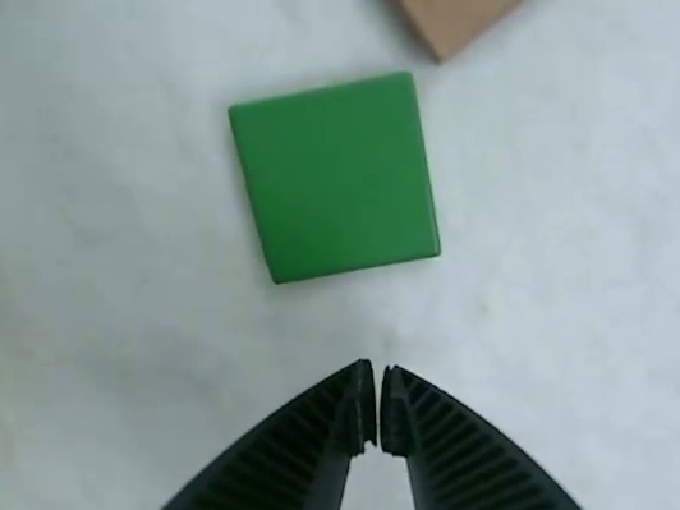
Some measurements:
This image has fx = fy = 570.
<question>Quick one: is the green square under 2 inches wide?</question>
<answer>Yes.</answer>
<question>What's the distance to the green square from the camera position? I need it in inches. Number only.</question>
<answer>4</answer>
